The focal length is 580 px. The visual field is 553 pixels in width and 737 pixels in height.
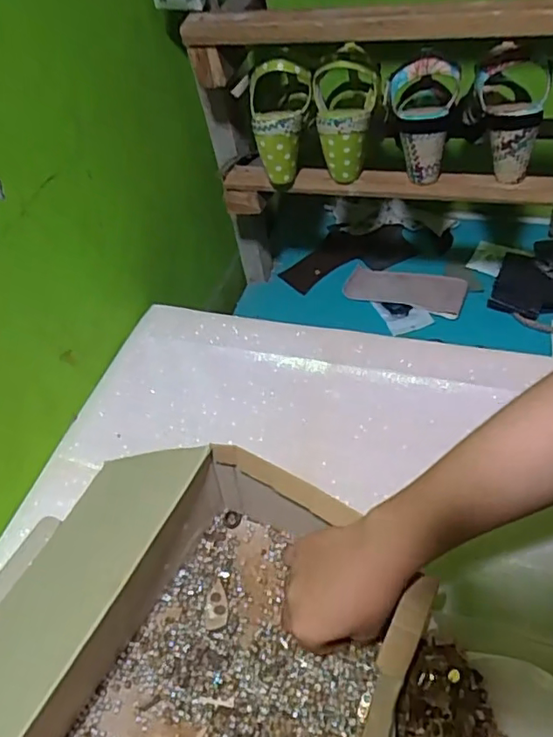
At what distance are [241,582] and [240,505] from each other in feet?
0.244

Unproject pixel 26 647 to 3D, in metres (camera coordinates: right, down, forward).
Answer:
(-0.230, 0.256, 0.556)

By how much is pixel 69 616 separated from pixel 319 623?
307mm

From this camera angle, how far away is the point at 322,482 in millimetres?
597

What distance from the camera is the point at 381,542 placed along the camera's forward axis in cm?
38.8

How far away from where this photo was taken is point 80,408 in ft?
2.195

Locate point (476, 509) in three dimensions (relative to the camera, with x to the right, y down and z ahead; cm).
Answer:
(12.8, 9.0, 37.4)

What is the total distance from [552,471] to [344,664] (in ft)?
0.743

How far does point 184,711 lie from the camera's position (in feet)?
1.501

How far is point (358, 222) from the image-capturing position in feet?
3.486

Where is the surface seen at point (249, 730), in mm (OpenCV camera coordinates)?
(-19, 264, 441)

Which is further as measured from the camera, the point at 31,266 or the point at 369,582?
the point at 31,266

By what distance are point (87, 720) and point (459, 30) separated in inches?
26.78

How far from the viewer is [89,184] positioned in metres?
0.607

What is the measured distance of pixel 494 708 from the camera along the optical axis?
447 millimetres

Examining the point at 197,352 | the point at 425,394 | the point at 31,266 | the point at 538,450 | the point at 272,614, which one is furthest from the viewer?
the point at 197,352

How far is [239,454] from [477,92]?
1.632ft

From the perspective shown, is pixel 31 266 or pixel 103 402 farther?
pixel 103 402

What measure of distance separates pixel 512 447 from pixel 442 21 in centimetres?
41.6

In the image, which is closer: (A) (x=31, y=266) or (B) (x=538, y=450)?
(B) (x=538, y=450)

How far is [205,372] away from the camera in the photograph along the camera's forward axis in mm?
696

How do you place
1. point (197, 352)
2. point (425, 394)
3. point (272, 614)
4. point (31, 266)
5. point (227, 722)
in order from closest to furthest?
1. point (227, 722)
2. point (272, 614)
3. point (31, 266)
4. point (425, 394)
5. point (197, 352)

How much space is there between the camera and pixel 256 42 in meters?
0.606
